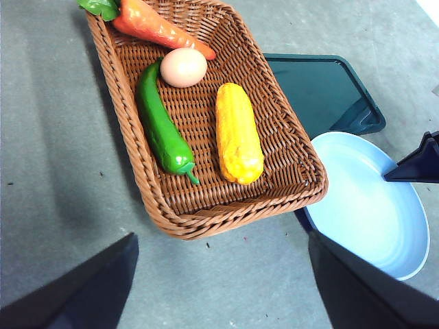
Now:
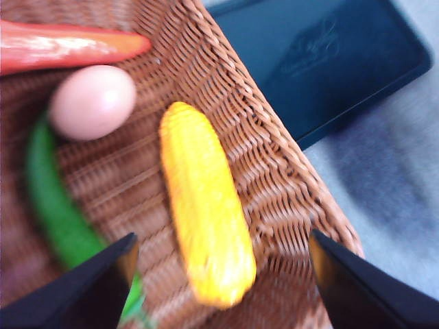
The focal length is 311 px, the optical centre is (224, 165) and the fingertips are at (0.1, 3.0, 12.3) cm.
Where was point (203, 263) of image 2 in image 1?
[235, 151]
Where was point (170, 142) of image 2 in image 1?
[224, 95]
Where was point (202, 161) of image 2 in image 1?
[242, 106]
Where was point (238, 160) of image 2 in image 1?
[260, 123]
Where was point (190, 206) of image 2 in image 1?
[232, 125]
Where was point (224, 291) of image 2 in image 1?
[245, 169]
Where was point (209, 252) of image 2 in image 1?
[240, 145]
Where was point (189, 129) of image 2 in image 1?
[236, 91]
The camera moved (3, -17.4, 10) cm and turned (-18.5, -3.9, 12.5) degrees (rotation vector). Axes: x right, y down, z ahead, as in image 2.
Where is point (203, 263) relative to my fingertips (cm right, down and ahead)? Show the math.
In image 1: (235, 151)
Lens distortion: small
Without the rotation = (235, 151) rotated by (18.5, 3.9, -12.5) degrees = (243, 41)
Shift in y = 41 - 263 = -222 px
Pixels from centre = 41 - 165 = -124 px
Depth = (focal length * move down - pixels from centre * move ahead) / shift = (311 * (-17.4) - (-124) * 10) / (-222) = (-5411.4 - (-1240)) / (-222) = -4171.4 / (-222) = 18.8 cm
Right of the camera = (x - centre x) * depth / focal length = (203 - 224) * 18.8 / 311 = -1.3 cm
Down from the camera = (y - centre y) * depth / focal length = (263 - 165) * 18.8 / 311 = 5.9 cm
Offset = (right, down, depth) - fingertips = (-1.3, 5.9, 18.8) - (0.1, 3.0, 12.3) = (-1.4, 2.9, 6.5) cm
Between the fingers? no
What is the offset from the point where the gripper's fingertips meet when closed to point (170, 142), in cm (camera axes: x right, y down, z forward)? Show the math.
In image 1: (224, 95)
Lens distortion: small
Without the rotation = (224, 95) rotated by (18.5, 3.9, -12.5) degrees = (217, -23)
Shift in y = -23 - 142 = -165 px
Pixels from centre = -23 - 165 = -188 px
Depth = (focal length * move down - pixels from centre * move ahead) / shift = (311 * (-17.4) - (-188) * 10) / (-165) = (-5411.4 - (-1880)) / (-165) = -3531.4 / (-165) = 21.4 cm
Right of the camera = (x - centre x) * depth / focal length = (170 - 224) * 21.4 / 311 = -3.7 cm
Down from the camera = (y - centre y) * depth / focal length = (142 - 165) * 21.4 / 311 = -1.6 cm
Offset = (right, down, depth) - fingertips = (-3.7, -1.6, 21.4) - (0.1, 3.0, 12.3) = (-3.8, -4.6, 9.1) cm
Between the fingers? no
